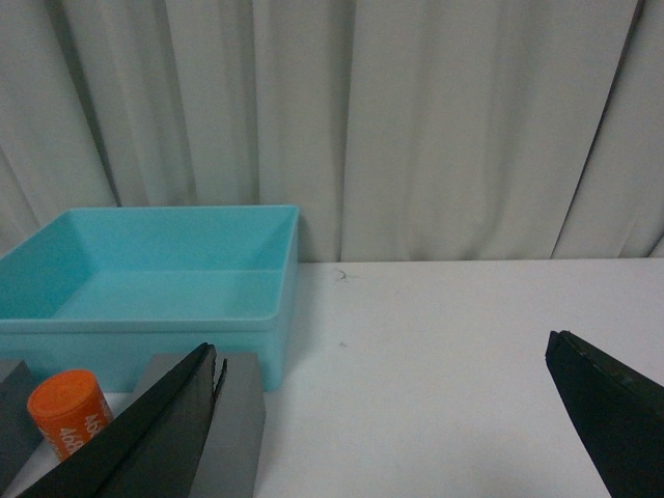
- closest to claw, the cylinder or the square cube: square cube
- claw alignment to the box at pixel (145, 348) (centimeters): left: 18.0, down: 19.4
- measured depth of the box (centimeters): 37.7
